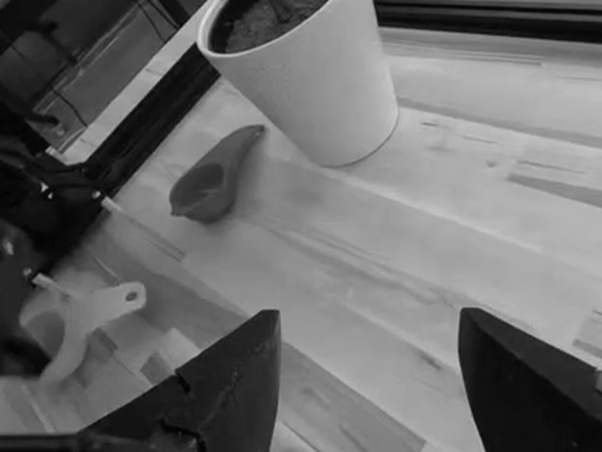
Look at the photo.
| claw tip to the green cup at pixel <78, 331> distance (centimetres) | 39.6 |
